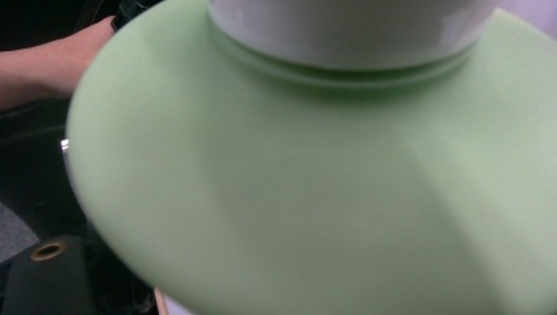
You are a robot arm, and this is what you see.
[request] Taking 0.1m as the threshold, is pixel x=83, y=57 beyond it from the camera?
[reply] yes
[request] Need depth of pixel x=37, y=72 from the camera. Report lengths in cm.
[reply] 26.3cm
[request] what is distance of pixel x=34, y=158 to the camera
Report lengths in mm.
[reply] 321mm
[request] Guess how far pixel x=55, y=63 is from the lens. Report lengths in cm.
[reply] 26.1cm
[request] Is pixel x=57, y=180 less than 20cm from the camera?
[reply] no
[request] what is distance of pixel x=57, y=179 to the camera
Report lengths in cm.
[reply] 36.2cm
